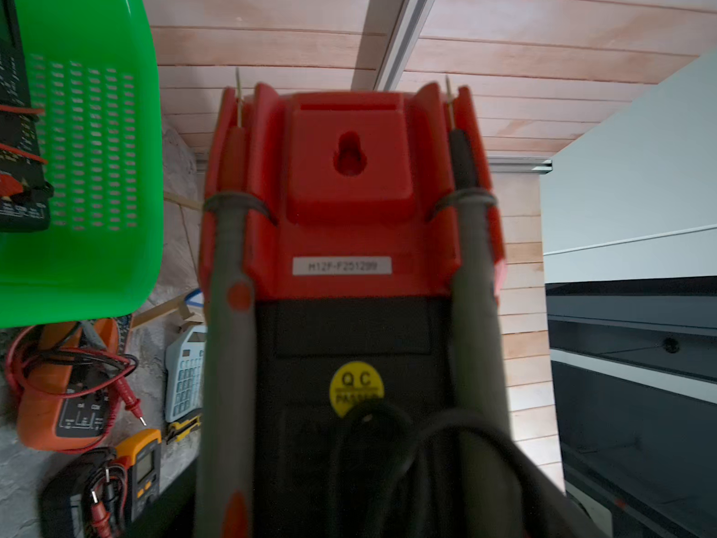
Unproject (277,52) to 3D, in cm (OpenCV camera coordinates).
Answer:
(-11.5, -28.5, 44.0)

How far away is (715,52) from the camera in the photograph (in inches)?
21.26

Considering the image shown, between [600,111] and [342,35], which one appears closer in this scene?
[342,35]

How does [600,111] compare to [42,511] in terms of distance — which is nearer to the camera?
[42,511]

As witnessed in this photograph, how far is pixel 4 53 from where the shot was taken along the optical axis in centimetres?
22.1

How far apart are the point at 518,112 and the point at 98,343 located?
0.771 meters

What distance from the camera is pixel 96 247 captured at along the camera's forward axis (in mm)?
251

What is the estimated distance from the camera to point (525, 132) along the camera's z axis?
73.7cm

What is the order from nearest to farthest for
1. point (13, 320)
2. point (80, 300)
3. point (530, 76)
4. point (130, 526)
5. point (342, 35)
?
point (130, 526)
point (13, 320)
point (80, 300)
point (342, 35)
point (530, 76)

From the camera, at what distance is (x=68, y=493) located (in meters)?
0.251

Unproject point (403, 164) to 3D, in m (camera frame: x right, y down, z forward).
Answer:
(0.011, -0.023, 0.073)

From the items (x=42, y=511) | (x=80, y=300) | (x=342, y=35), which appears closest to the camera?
(x=80, y=300)

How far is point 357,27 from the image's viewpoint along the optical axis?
1.360 ft

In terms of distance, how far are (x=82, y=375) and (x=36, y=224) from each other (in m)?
0.115

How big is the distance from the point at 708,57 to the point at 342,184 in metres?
0.848

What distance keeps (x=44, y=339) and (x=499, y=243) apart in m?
0.331

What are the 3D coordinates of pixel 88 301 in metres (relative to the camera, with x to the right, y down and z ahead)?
(-0.173, 0.019, 0.196)

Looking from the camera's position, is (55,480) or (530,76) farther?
(530,76)

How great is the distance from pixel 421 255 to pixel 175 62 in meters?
0.520

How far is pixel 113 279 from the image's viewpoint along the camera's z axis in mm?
240

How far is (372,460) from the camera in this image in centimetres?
6.0

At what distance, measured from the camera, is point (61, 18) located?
0.784 feet

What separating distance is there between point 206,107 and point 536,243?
2.814 ft
